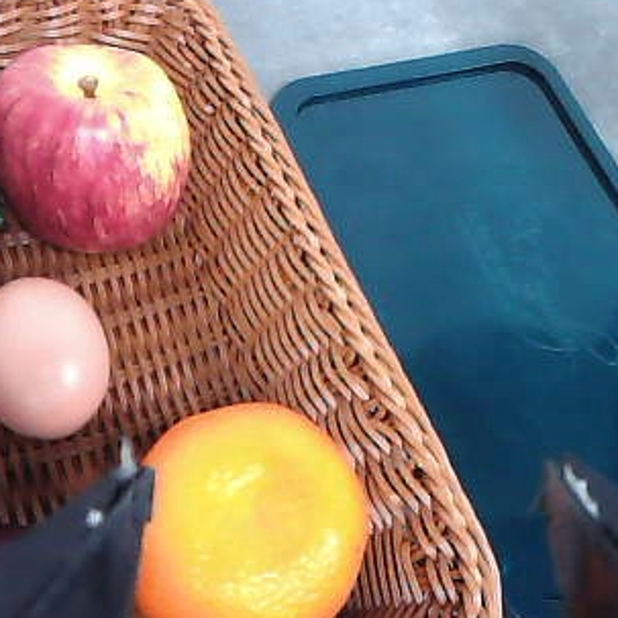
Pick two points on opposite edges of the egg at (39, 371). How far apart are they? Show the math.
Physical size ≈ 5.5 cm
Opposite edges: (39, 278), (39, 437)
Size in the image = 437 - 278 = 159 px
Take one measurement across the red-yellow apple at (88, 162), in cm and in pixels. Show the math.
Physical size ≈ 7.5 cm
Opposite edges: (88, 45), (88, 249)
Size in the image = 249 - 45 = 204 px
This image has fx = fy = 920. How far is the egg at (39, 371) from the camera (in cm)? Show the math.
Depth = focal length * physical size / size in the image = 920 * 5.5 / 159 = 31.8 cm
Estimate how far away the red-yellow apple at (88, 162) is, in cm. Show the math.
Depth = focal length * physical size / size in the image = 920 * 7.5 / 204 = 33.8 cm
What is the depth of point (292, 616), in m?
0.264
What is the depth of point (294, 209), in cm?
34.1
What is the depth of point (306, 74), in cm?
46.4
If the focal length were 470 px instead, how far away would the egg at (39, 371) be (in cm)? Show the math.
Depth = focal length * physical size / size in the image = 470 * 5.5 / 159 = 16.3 cm
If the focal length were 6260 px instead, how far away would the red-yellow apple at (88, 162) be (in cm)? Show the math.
Depth = focal length * physical size / size in the image = 6260 * 7.5 / 204 = 230.1 cm
